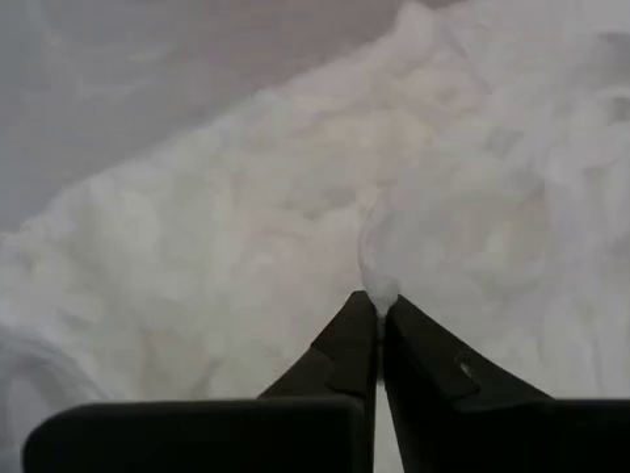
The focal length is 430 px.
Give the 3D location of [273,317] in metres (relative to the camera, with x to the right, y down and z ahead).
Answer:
(-0.015, 0.030, 0.161)

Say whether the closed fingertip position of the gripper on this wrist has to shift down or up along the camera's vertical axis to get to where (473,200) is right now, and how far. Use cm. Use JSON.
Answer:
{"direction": "up", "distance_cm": 3.6}

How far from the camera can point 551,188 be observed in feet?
0.606

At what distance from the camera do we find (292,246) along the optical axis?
16.9cm

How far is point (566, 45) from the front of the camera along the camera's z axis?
0.219 metres

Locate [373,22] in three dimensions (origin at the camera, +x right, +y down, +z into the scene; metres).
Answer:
(0.031, -0.113, 0.224)

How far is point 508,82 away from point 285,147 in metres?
0.118

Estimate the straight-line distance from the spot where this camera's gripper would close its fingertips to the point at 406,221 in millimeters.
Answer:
74

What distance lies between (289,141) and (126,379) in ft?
0.361

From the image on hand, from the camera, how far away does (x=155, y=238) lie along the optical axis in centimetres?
16.5

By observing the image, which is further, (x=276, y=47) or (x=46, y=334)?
(x=276, y=47)

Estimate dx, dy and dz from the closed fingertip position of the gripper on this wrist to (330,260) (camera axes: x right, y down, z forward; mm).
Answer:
(-10, -11, 60)

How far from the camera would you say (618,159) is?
19.6cm

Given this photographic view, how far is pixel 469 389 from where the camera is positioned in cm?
5.9

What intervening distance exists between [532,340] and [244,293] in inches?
4.78

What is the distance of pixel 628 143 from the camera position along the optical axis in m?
0.200

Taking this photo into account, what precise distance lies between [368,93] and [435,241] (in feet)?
0.235

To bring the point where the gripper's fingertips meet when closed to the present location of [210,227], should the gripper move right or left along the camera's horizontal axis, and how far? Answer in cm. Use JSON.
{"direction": "left", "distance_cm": 5.7}

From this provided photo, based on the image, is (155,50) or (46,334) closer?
(46,334)

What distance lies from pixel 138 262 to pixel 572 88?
219mm

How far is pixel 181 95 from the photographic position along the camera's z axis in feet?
0.658

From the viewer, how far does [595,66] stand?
8.46 inches

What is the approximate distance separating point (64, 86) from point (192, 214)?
0.090m

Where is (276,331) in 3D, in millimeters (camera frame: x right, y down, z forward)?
(-14, 36, 160)
